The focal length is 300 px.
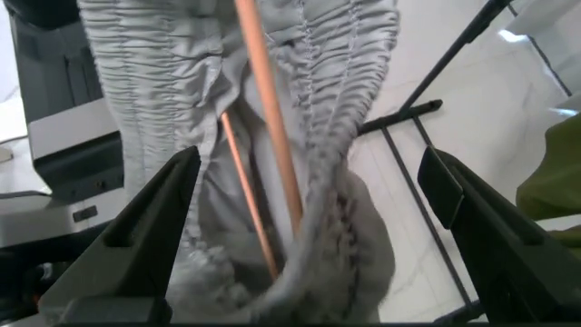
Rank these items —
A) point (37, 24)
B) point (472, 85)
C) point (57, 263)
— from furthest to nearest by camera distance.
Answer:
point (472, 85), point (37, 24), point (57, 263)

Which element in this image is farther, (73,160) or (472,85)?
(472,85)

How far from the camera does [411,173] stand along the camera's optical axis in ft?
3.635

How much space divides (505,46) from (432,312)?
1.190 meters

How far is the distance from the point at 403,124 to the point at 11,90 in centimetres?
154.5

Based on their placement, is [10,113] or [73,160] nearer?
[73,160]

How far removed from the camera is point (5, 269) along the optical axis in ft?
0.830

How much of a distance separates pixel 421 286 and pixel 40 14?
46.06 inches

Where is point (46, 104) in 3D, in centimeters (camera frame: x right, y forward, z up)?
(-30.4, 35.9, 7.4)

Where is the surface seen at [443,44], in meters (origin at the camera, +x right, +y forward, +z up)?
(0.686, 1.292, 0.527)

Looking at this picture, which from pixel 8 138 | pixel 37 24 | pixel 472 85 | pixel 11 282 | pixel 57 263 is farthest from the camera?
pixel 472 85

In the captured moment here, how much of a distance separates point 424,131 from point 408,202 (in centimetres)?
29.8

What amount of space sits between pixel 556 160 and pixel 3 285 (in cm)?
91.6

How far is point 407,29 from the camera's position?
130.8 centimetres

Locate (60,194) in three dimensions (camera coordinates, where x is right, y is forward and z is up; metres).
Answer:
(-0.286, 0.358, -0.040)

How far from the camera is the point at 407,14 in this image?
1329mm

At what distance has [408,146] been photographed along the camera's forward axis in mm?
1144

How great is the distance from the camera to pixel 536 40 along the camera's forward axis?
1.300m

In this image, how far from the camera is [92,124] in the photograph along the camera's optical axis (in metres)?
0.348

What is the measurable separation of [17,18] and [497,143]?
1.438 m

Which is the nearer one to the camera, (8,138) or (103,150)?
(103,150)

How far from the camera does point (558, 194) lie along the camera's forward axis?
22.42 inches

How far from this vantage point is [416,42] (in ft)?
4.242
